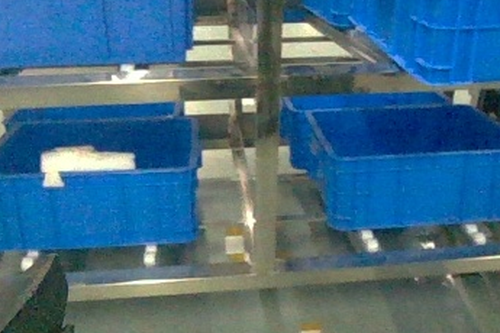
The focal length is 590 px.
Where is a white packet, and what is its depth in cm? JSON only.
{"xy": [89, 161], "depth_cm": 112.4}
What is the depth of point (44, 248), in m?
1.161
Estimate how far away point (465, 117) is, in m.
1.448
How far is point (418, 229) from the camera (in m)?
1.364
